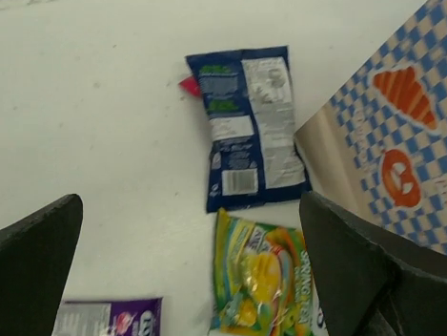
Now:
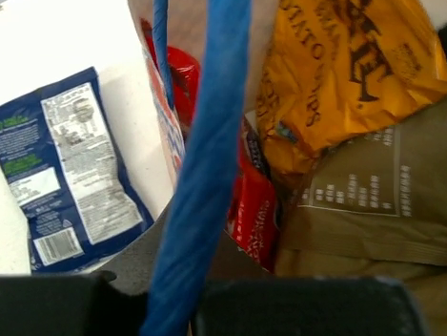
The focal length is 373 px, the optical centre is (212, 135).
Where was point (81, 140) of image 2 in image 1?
[271, 102]
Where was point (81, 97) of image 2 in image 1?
[275, 68]
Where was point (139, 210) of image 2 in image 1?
[304, 172]
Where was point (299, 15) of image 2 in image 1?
out of view
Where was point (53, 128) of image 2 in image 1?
[251, 85]
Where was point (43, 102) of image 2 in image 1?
[243, 62]
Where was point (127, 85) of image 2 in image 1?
[293, 70]
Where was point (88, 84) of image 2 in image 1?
[281, 58]
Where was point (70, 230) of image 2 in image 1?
[254, 171]
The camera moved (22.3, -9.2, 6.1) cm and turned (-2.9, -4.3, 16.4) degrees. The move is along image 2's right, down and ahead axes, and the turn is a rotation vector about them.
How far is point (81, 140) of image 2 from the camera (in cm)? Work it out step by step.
Same point in image 1: (271, 102)
Lens distortion: small
With the camera's turn undone = (271, 102) rotated by (2.9, 4.3, -16.4) degrees = (285, 63)
Shift in x = 285 − 81 = 204 px
Pixels from centre = 285 − 212 = 73 px
Depth = (focal length × move right − pixels from centre × move ahead) / shift = (373 × 22.3 − 73 × 6.1) / 204 = (8317.9 − 445.3) / 204 = 7872.6 / 204 = 38.6 cm
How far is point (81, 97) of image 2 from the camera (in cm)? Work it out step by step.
Same point in image 1: (275, 68)
Lens distortion: small
With the camera's turn undone = (275, 68) rotated by (2.9, 4.3, -16.4) degrees = (280, 28)
Shift in x = 280 − 81 = 199 px
Pixels from centre = 280 − 212 = 68 px
Depth = (focal length × move right − pixels from centre × move ahead) / shift = (373 × 22.3 − 68 × 6.1) / 199 = (8317.9 − 414.8) / 199 = 7903.1 / 199 = 39.7 cm
